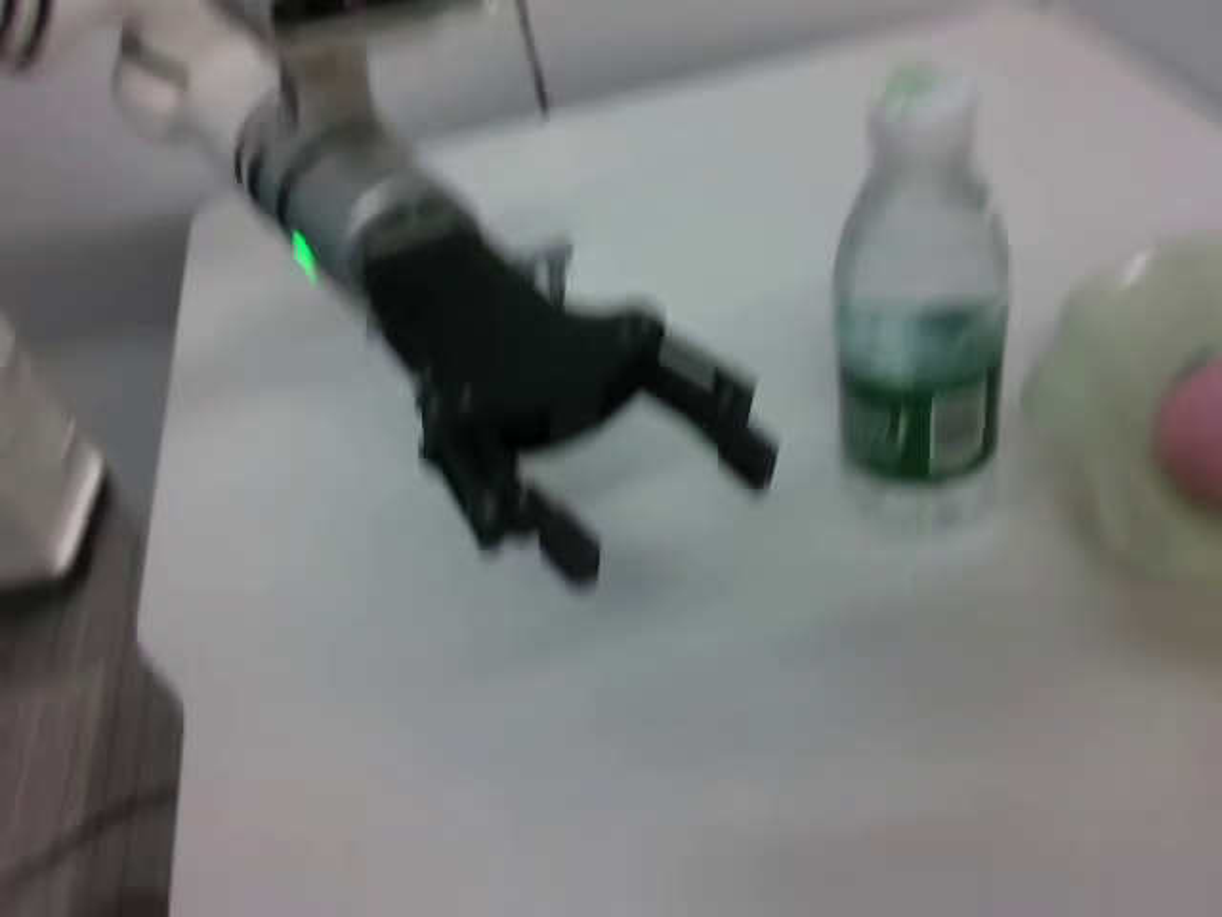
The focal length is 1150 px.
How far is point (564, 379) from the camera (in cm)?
36.4
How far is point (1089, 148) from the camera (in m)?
0.643
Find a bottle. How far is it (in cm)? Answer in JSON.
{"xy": [921, 323], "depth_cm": 38.1}
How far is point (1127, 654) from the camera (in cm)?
39.6
